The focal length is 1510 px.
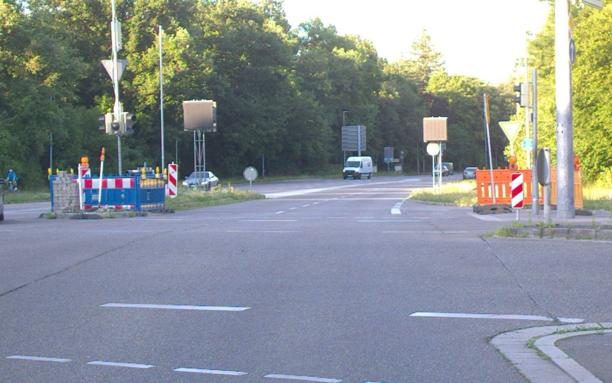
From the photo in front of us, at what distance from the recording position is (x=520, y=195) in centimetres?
3289

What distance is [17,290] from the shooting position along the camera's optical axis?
1624 cm

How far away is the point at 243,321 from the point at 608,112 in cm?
4943

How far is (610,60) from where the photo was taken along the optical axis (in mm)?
60769

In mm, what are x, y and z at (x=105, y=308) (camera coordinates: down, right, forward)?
(1105, -1901, 14430)

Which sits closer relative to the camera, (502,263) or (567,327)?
(567,327)

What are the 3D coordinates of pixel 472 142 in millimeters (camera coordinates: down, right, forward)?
(-2344, 7972, 72509)

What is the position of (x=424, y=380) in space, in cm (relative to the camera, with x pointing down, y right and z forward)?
(121, 76, 978)

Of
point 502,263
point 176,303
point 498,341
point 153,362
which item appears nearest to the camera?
point 153,362

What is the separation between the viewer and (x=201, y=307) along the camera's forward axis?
14.2 meters

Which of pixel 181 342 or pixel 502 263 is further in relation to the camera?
pixel 502 263

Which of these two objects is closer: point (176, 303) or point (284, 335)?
point (284, 335)

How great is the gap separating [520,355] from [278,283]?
5.84 meters

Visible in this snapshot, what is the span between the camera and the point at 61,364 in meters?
10.6

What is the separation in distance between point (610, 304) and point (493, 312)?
1313 millimetres

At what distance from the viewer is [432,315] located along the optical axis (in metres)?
13.3

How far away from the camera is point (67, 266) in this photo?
19.4 metres

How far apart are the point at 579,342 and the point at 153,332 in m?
3.45

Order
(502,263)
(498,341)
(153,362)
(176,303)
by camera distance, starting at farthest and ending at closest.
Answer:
(502,263)
(176,303)
(498,341)
(153,362)

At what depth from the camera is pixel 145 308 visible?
46.9ft

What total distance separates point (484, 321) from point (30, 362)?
405 centimetres

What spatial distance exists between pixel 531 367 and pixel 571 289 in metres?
5.25

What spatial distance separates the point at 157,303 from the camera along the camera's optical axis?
48.5 feet
